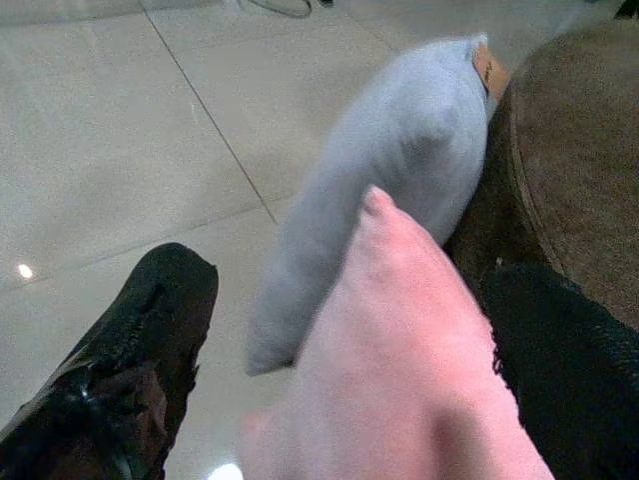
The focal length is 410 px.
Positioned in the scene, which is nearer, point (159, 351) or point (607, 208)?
point (159, 351)

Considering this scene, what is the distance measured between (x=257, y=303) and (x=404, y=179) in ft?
0.86

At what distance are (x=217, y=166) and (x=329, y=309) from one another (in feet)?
1.93

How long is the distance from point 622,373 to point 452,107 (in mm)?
249

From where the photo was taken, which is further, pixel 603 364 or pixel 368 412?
pixel 368 412

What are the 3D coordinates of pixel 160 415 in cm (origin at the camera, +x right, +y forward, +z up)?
(-2.6, 6.7, -3.0)

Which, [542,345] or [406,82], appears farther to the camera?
[406,82]

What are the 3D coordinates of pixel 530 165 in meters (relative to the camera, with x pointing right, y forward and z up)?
(0.139, 0.269, 0.047)

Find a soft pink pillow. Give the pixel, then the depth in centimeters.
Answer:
(399, 369), 20.3 centimeters

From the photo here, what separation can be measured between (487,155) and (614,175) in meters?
0.09

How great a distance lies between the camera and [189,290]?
0.08 meters

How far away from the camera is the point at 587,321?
0.07 metres

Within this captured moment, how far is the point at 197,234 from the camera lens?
68.6cm

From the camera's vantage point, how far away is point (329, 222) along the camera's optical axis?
1.108 ft

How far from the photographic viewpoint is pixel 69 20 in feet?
3.24

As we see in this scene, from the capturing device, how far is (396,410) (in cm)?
19.6

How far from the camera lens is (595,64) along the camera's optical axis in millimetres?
316

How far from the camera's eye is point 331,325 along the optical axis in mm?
251
